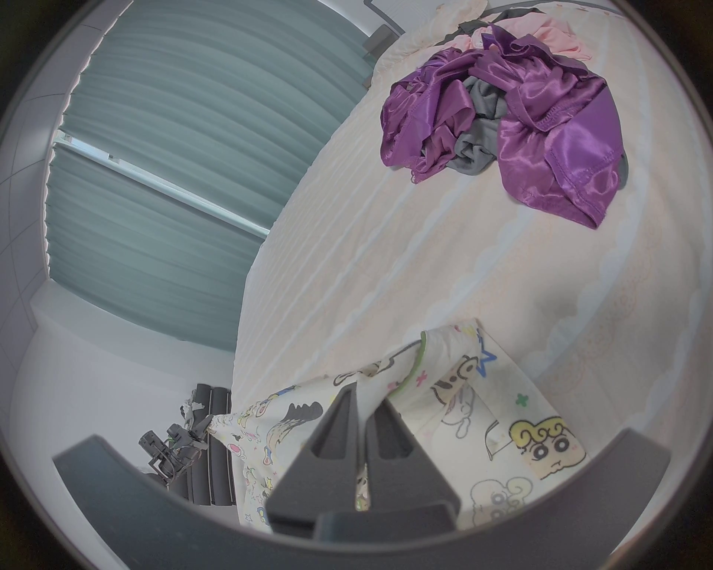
Question: How far is point <409, 309> from where the picture was taken?
Answer: About 176 millimeters.

Question: How far is point <511, 283> from where the picture was taken?
Answer: About 114 millimeters.

Question: How far is point <326, 117> from where the picture was taken?
Answer: About 1130 millimeters.

Question: How far is point <303, 277> from where the picture was taken?
Answer: About 402 millimeters.

Question: How far is point <259, 201> from where the picture was taken?
Answer: About 1324 millimeters.

Question: How far is point <343, 222> from where the picture was taken?
Answer: About 350 millimeters.

Question: Point <220, 387> — depth?
Answer: About 1627 millimeters.

